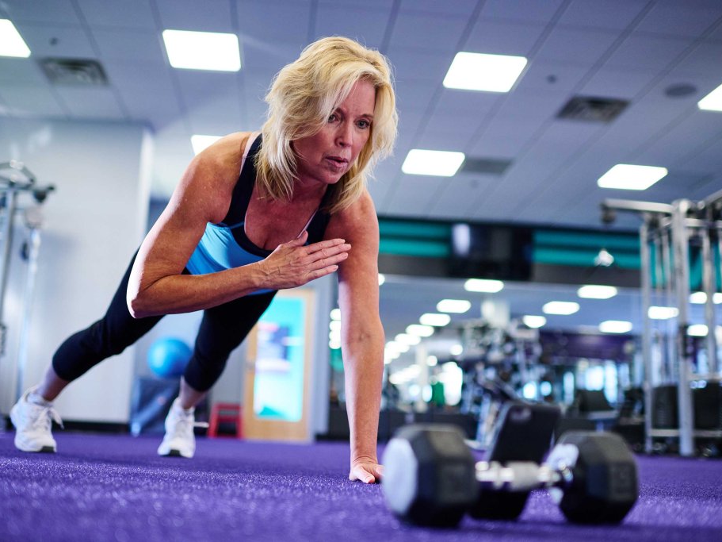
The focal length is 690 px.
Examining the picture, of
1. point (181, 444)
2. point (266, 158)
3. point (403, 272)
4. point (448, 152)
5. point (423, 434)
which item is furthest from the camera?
point (403, 272)

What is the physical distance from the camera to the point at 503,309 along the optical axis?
11816 mm

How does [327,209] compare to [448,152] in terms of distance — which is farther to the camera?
[448,152]

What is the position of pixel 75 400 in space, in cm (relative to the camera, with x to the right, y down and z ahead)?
(-251, 114, 606)

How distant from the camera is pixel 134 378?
24.6 feet

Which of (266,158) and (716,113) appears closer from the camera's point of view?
(266,158)

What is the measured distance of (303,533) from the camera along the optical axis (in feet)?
2.34

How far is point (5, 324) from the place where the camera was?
6013 millimetres

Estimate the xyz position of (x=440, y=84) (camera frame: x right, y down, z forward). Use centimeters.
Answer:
(62, -147, 545)

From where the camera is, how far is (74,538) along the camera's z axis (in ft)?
2.05

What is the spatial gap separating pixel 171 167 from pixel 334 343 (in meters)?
8.75

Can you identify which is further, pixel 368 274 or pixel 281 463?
pixel 281 463

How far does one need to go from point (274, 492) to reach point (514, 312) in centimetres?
1259

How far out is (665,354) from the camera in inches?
252

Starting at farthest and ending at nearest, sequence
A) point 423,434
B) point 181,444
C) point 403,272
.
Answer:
point 403,272 > point 181,444 > point 423,434

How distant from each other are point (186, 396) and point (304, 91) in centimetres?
125

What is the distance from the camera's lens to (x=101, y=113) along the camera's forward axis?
6.38 meters

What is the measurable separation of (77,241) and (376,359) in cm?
548

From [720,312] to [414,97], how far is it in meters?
9.15

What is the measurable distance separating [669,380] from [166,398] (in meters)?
4.79

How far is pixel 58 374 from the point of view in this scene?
6.73ft

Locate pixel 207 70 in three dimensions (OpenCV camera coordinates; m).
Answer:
(-1.20, -1.56, 5.37)

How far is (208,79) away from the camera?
18.2 ft
